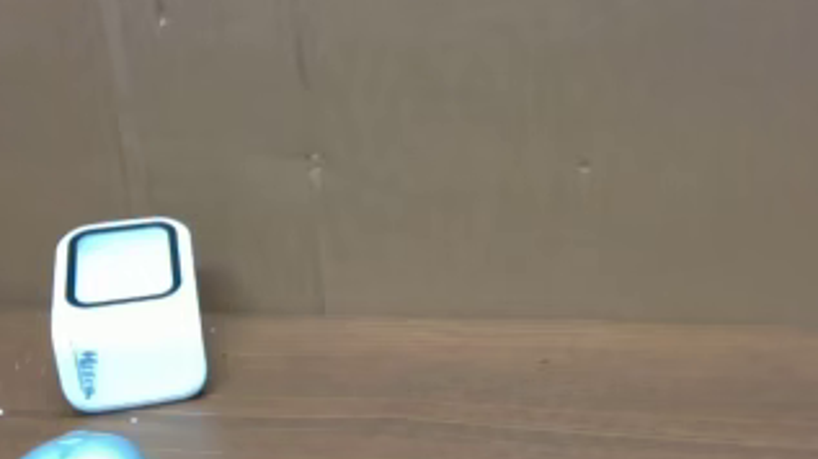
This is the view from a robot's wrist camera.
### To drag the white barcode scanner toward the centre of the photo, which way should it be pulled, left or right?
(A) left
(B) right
(B)

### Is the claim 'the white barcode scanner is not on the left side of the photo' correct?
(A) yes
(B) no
(B)

